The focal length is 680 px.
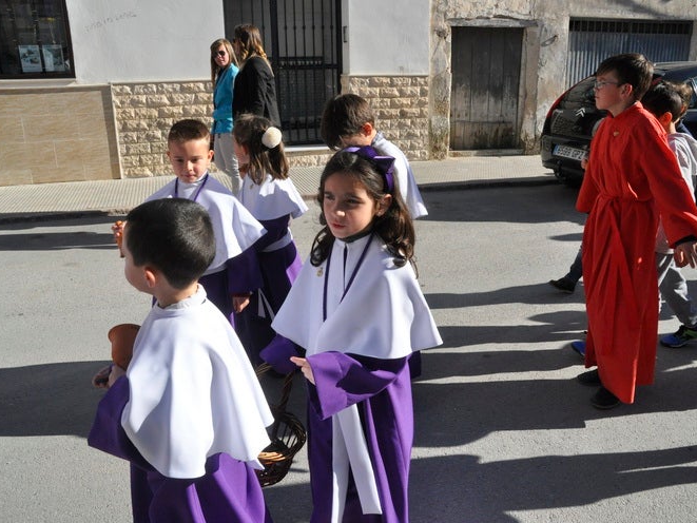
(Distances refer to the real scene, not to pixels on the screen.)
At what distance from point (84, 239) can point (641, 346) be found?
18.2ft

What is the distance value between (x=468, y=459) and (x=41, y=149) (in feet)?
26.1

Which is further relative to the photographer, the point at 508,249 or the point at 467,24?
the point at 467,24

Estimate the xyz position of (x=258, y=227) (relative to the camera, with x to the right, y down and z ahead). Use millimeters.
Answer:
(-444, -170, 3392)

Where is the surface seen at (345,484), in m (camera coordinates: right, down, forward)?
(-0.01, 0.79, 2.43)

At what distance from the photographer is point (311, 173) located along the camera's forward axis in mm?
10182

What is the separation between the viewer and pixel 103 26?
914cm

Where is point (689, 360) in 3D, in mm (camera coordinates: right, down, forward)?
(2139, 619, 4226)

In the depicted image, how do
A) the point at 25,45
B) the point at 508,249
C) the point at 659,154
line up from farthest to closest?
the point at 25,45 > the point at 508,249 > the point at 659,154

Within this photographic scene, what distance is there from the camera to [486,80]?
454 inches

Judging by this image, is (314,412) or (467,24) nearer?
(314,412)

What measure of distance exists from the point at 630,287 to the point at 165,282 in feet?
8.13

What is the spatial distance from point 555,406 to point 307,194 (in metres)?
5.55

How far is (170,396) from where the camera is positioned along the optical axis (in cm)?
180

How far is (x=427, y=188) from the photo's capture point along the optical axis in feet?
30.9

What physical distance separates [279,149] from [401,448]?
1939mm

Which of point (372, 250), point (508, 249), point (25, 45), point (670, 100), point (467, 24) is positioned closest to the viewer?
point (372, 250)

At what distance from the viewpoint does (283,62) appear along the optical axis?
10.8 metres

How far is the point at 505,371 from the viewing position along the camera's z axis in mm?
4148

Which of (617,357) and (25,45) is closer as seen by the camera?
(617,357)

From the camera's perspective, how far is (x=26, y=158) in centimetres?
921

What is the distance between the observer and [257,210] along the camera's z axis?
375cm

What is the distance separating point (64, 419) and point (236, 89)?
3.77 m
